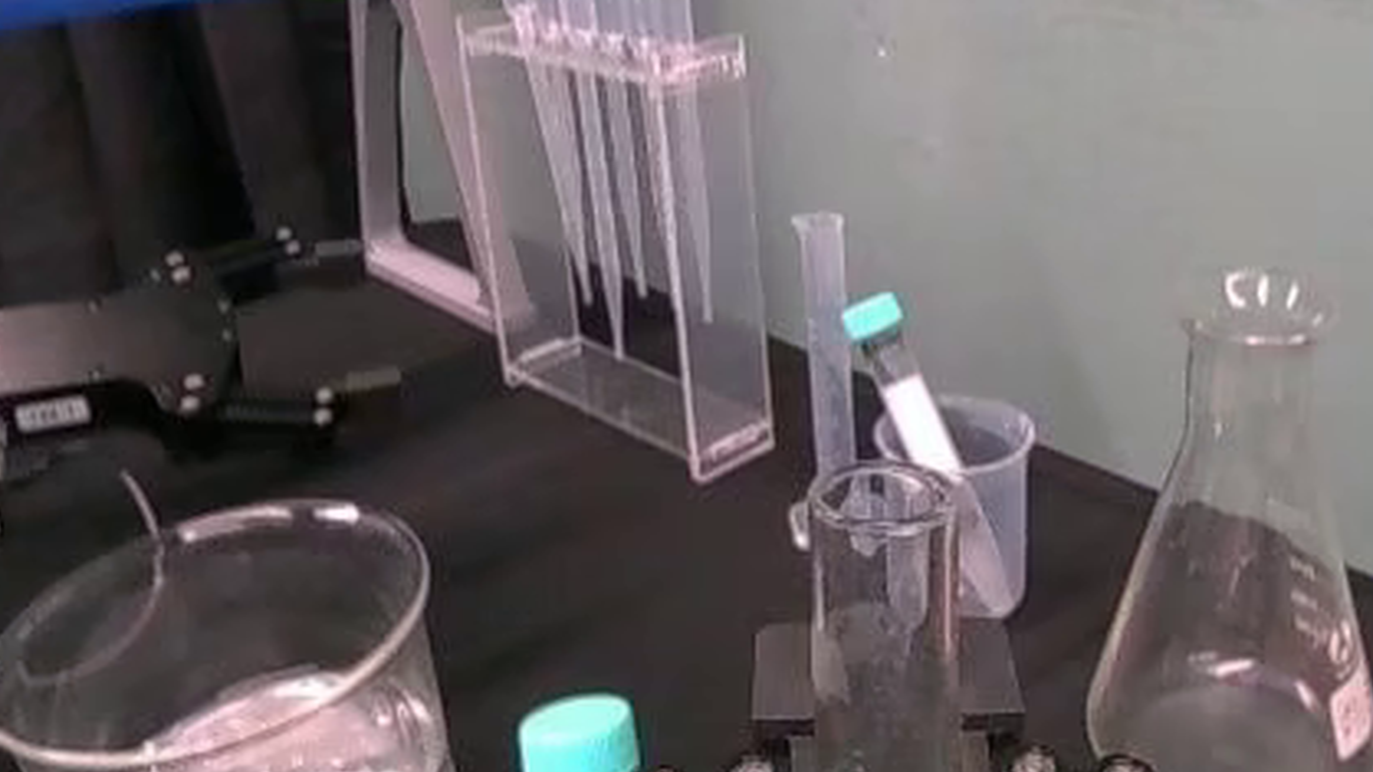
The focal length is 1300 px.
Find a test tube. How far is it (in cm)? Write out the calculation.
Position in the image: (868, 737)
Edges: (816, 696), (958, 692)
Span in pixels = sqrt((958 - 816)^2 + (696 - 692)^2) = 142 px
True span ≈ 1.6 cm
Depth = focal length * true span / span in pixels = 1300 * 1.6 / 142 = 14.6 cm
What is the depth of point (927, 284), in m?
1.014
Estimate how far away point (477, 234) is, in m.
0.737
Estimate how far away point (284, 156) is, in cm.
99.0
